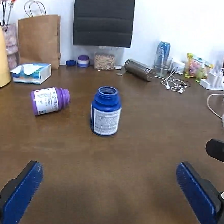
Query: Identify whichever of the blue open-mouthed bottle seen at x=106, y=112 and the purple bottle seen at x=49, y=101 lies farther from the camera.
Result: the purple bottle
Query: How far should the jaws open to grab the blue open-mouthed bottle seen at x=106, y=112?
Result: around 2.4 inches
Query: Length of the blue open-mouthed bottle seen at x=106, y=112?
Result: around 4.2 inches
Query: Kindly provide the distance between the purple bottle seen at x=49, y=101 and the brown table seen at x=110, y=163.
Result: around 8.2 inches
